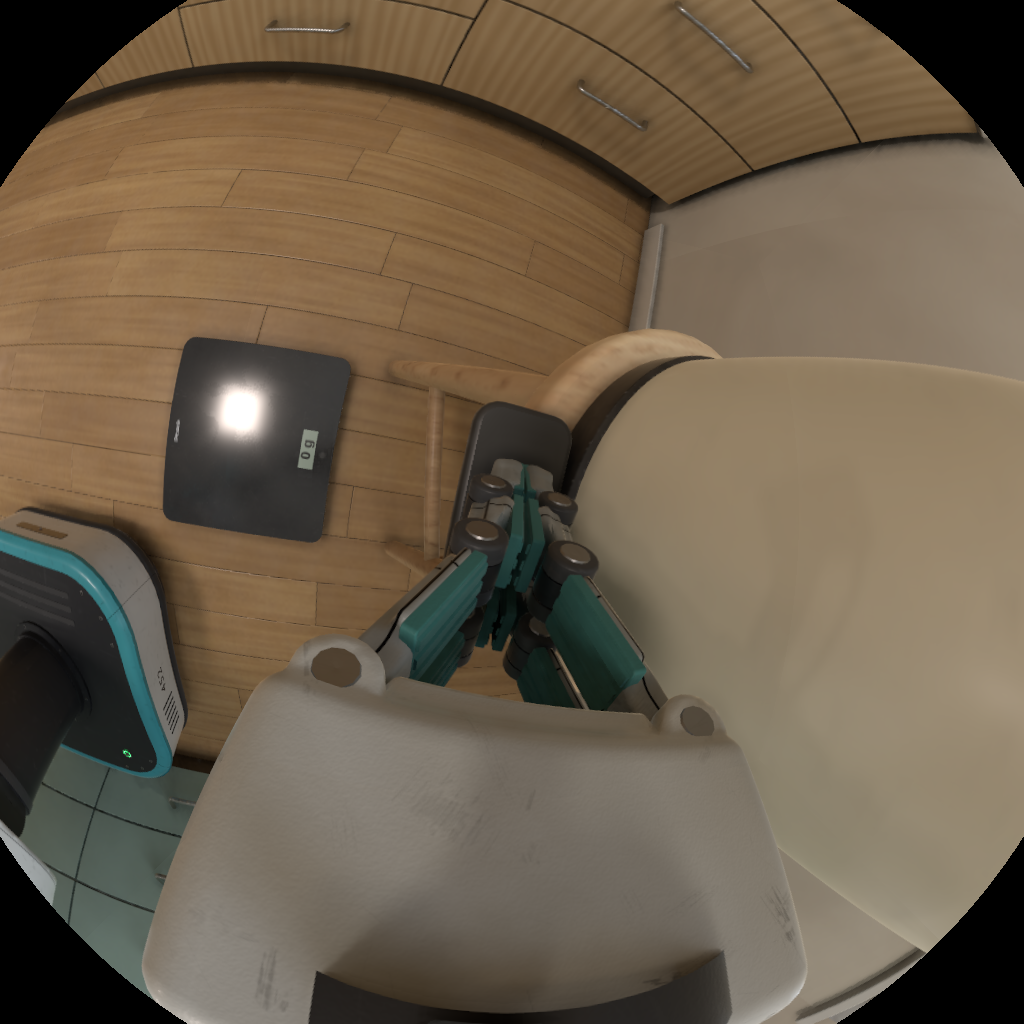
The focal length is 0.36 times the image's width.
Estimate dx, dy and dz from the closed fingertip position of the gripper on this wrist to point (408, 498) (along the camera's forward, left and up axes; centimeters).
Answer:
(46.3, 17.7, 3.1)

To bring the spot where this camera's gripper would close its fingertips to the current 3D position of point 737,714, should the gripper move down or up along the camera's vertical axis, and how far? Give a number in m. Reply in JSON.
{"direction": "down", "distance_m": 0.055}

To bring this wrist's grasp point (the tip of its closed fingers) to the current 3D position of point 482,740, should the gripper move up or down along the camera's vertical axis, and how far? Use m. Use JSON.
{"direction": "down", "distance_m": 0.023}

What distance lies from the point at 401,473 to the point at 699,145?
0.846 meters

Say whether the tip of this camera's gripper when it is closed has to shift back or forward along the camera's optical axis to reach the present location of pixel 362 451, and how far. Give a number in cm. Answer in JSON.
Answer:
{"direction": "forward", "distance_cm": 41.1}

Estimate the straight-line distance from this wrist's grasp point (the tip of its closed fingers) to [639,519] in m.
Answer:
0.052

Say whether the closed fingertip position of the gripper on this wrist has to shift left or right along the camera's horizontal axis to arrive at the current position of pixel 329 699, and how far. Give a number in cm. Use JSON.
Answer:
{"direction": "left", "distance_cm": 2.3}

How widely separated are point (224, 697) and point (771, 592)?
881 mm

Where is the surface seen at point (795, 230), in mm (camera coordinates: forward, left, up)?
(342, -469, 466)

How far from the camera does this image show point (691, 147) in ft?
1.234

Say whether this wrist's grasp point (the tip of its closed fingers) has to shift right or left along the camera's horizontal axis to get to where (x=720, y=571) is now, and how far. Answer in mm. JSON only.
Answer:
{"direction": "right", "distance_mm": 65}

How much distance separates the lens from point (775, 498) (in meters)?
0.088

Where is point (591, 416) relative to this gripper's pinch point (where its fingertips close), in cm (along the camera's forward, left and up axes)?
(3.5, -4.3, 5.7)

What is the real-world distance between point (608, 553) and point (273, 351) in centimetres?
56.3

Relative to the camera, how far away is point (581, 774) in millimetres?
40

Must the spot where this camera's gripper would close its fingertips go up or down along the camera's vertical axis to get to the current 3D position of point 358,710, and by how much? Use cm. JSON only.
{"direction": "down", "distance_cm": 1.8}

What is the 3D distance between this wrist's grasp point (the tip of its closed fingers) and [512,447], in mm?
41

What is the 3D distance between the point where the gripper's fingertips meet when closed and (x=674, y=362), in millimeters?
136

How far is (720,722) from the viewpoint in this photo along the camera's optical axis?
0.176ft

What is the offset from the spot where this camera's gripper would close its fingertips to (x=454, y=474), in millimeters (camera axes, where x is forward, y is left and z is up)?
(487, 100, 74)
